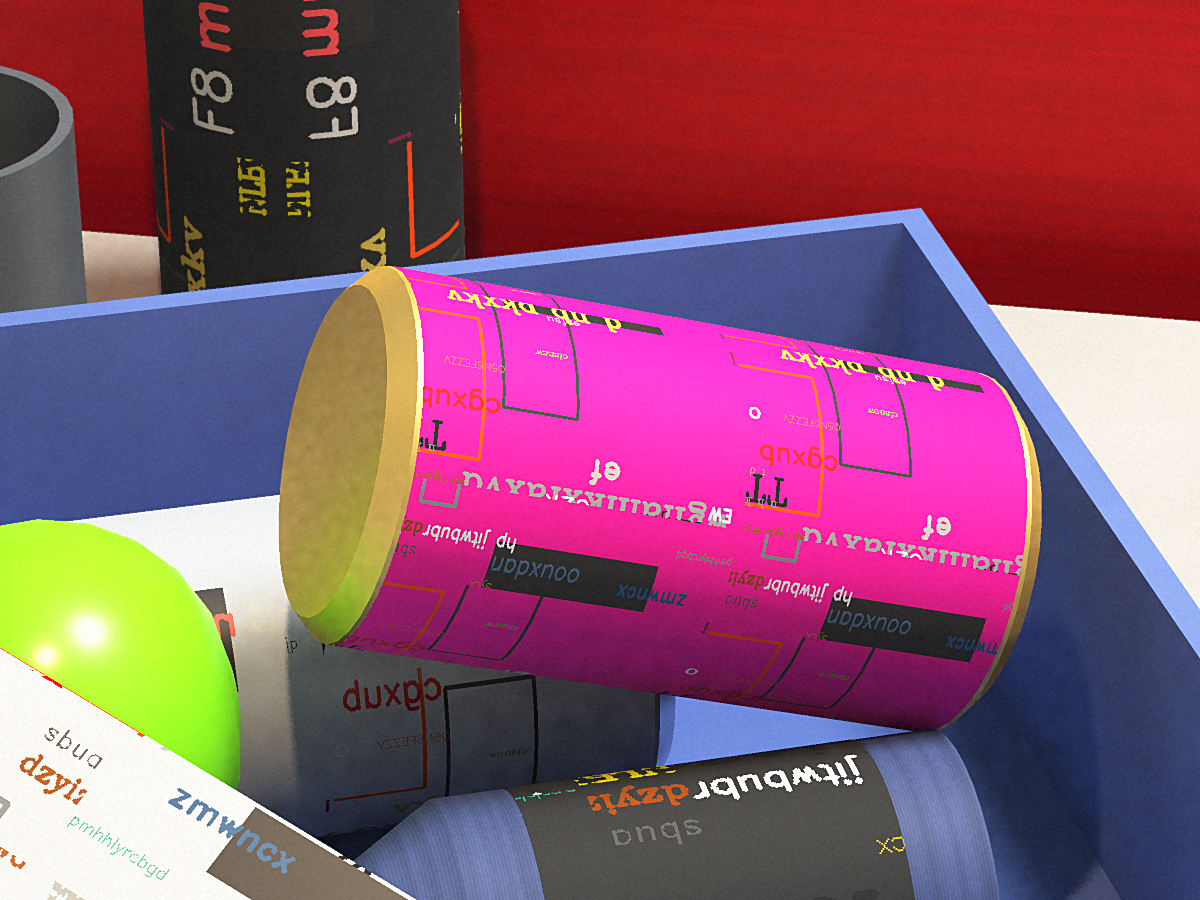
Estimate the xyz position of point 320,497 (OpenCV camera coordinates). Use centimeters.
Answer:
(-4.8, 0.8, 71.1)

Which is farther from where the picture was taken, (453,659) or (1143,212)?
(1143,212)

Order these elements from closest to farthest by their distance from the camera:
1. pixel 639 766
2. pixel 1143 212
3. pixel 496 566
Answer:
pixel 496 566 < pixel 639 766 < pixel 1143 212

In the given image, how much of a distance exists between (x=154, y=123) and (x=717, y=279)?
154 mm

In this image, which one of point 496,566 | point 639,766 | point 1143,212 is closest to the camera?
point 496,566

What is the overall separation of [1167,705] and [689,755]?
0.119 metres

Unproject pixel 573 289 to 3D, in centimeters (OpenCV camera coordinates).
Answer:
(-0.6, -3.3, 86.1)

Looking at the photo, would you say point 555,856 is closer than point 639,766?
Yes

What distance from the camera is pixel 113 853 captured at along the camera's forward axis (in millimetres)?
588

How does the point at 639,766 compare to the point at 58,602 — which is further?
the point at 639,766

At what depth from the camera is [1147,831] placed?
76.3 centimetres

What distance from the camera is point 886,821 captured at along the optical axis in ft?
2.332

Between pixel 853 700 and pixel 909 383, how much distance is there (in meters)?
0.057

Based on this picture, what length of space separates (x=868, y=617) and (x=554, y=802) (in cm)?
6.3

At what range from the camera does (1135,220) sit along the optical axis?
1.017m

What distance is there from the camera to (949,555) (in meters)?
0.714

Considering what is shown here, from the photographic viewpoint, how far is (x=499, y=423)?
27.01 inches

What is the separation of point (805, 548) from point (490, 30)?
0.348 meters

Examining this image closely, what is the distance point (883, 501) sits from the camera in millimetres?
710

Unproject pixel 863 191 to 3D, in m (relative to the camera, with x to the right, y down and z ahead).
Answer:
(0.066, -0.064, 1.027)

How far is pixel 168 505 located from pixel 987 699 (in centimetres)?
17.5

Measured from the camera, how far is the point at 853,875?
70.6cm

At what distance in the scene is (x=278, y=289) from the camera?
0.847 m
